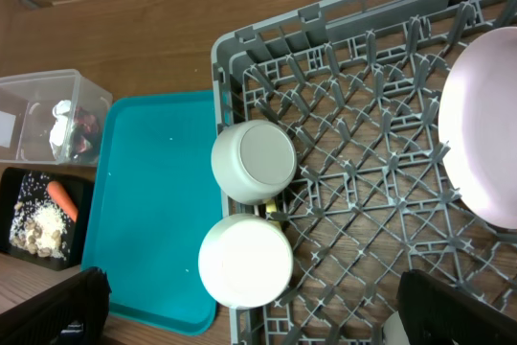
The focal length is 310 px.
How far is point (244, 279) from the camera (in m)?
0.35
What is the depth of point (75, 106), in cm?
56.7
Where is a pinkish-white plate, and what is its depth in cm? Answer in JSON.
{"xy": [501, 101], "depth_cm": 31.1}
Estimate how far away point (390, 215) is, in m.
0.41
